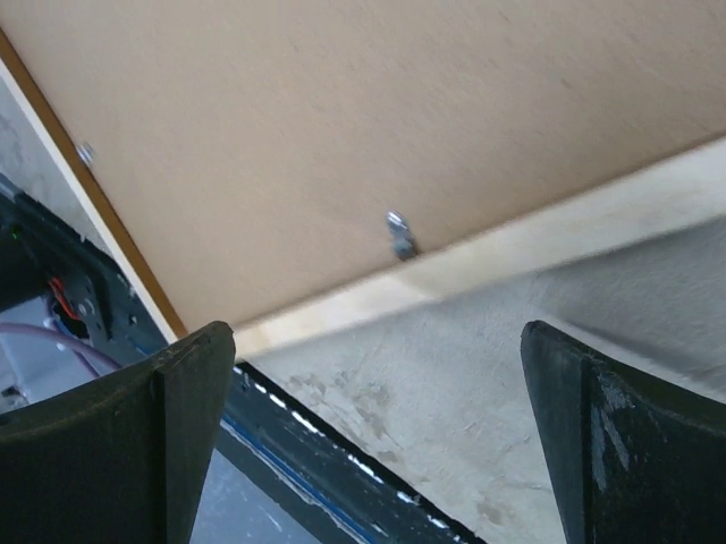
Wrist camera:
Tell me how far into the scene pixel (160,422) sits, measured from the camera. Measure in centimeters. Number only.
10.1
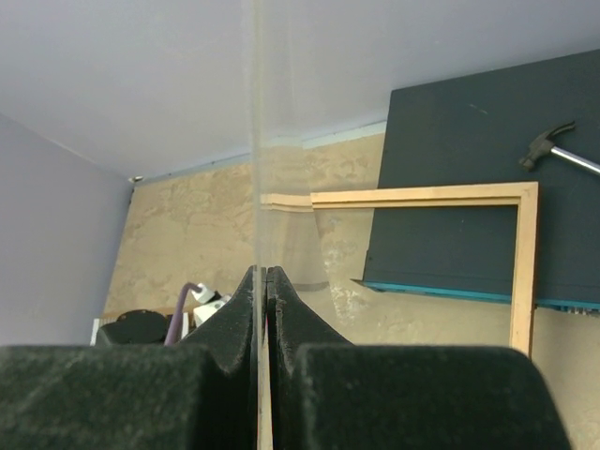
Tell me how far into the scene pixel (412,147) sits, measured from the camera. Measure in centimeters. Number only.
55.4
